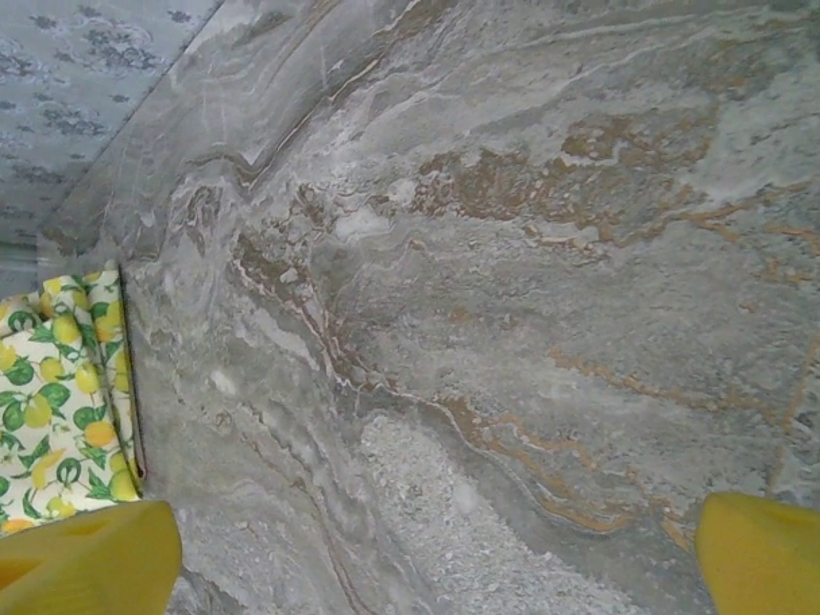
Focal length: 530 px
Compared with the jaws, the fruit skirt at (54, 420) is off to the left.
The along-axis distance from the fingertips to the fruit skirt at (54, 420) works out to 275 millimeters.
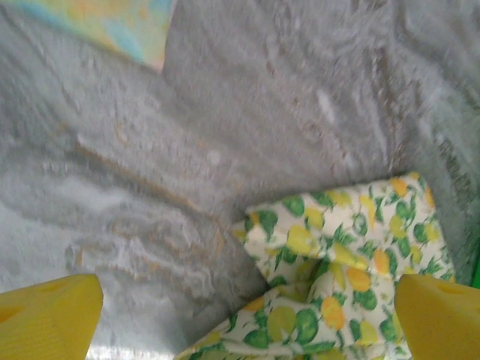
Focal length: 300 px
Compared with the jaws, the pastel floral skirt at (97, 22) is off to the left.
The along-axis distance from the fingertips to the pastel floral skirt at (97, 22) works out to 99 millimeters.
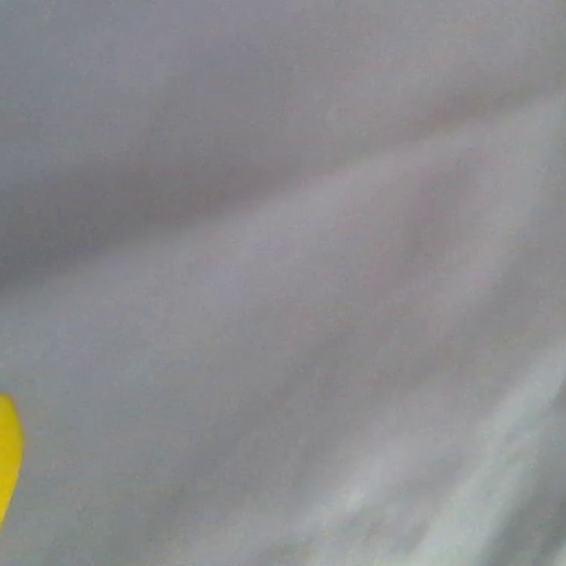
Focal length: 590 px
Compared with the jaws, the smooth cloth at (268, 190) is off to the left.
The along-axis distance from the fingertips to the smooth cloth at (268, 190) works out to 87 millimeters.
